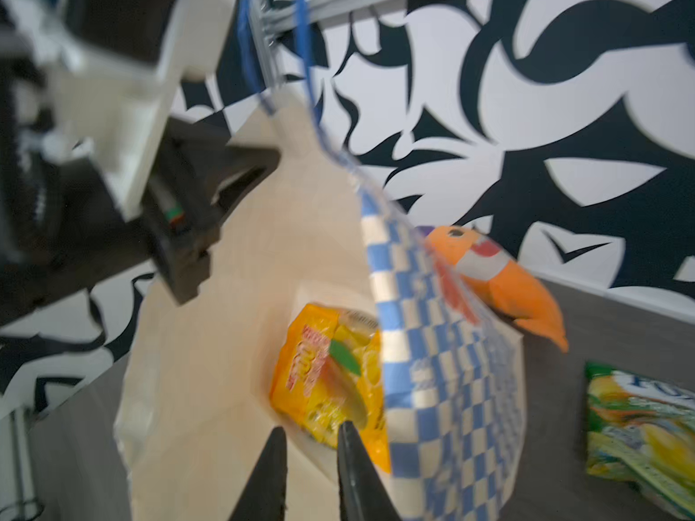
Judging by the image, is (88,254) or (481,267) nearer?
(88,254)

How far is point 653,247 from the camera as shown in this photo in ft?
1.44

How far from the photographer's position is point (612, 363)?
40.0 cm

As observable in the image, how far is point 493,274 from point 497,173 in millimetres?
169

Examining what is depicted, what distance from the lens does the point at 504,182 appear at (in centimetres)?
51.0

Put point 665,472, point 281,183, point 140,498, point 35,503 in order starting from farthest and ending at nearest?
point 35,503
point 665,472
point 281,183
point 140,498

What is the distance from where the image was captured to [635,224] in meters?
0.44

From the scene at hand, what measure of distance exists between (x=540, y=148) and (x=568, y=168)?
1.71 inches

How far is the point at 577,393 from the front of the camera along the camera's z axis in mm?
378

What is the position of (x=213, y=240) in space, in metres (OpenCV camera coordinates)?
(-0.067, -0.009, 0.143)

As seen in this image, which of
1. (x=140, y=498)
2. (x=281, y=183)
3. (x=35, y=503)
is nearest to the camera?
(x=140, y=498)

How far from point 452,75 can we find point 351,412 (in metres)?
0.46

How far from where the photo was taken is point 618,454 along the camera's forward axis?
29.6cm

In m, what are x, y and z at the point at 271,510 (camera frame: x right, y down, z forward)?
(-0.016, 0.049, 0.061)

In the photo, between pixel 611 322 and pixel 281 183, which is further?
pixel 611 322

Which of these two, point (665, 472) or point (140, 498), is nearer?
point (140, 498)

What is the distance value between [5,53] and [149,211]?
6.2 centimetres

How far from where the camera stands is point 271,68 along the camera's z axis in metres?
0.62

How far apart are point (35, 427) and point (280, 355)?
0.46 metres

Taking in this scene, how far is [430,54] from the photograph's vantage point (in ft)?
1.54

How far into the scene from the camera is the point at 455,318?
159mm

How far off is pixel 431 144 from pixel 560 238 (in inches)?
9.79

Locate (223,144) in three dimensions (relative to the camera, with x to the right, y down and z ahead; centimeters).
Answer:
(-7.2, -6.2, 16.6)
